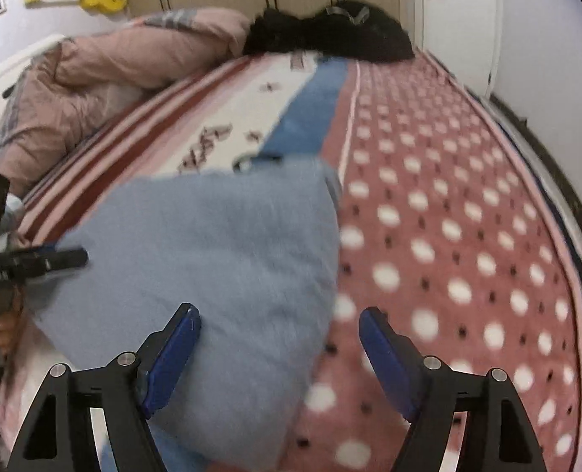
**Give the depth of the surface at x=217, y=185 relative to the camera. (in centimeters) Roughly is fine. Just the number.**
19

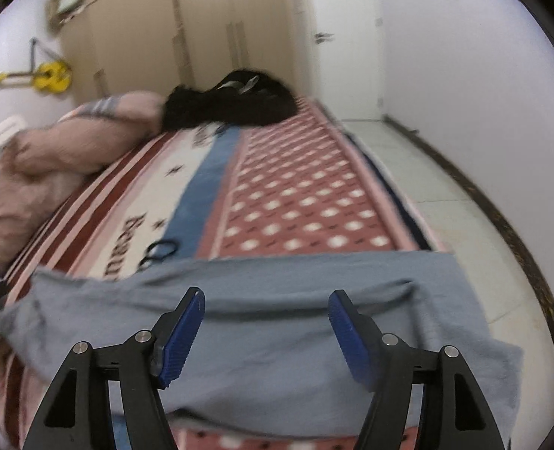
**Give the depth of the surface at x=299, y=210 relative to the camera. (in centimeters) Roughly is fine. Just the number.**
36

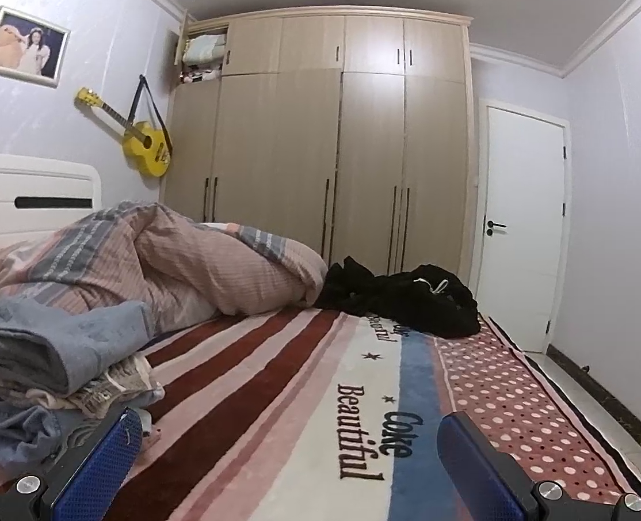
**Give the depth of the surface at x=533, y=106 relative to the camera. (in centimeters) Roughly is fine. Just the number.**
244

